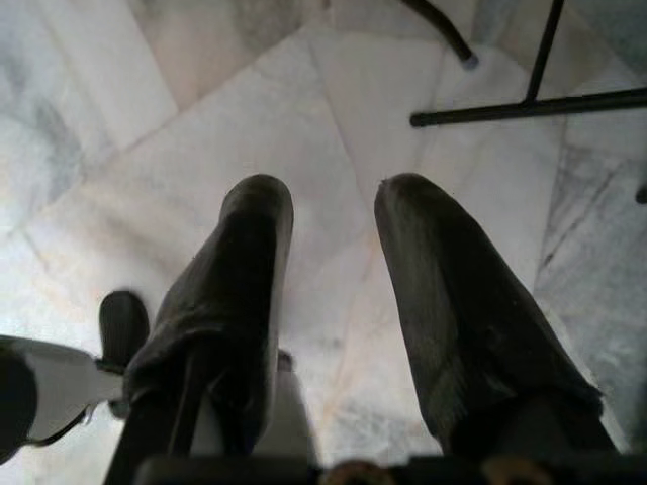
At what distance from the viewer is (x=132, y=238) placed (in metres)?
0.641

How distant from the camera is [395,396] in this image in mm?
660

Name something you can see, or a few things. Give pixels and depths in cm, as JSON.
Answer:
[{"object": "marble floor", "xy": [90, 90], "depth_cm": 63.8}]

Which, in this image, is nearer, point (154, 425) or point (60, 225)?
point (154, 425)

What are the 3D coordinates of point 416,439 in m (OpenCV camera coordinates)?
(0.151, 0.328, 0.659)

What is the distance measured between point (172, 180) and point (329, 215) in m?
0.255

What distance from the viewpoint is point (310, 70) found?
26.15 inches

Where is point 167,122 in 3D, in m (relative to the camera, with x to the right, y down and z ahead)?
(-0.246, -0.181, 0.646)

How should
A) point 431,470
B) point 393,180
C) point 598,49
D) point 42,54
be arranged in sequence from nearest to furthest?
point 431,470 < point 393,180 < point 42,54 < point 598,49

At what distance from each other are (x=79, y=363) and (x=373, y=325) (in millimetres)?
416

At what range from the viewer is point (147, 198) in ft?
2.109

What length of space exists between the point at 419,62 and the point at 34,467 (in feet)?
2.940

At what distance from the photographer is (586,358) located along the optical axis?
0.723 metres

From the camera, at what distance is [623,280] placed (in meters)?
0.731

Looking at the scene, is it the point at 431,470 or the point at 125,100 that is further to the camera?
the point at 125,100

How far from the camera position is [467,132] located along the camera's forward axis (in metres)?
0.683

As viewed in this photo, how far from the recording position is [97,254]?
637mm

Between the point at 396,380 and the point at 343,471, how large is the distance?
64.9cm
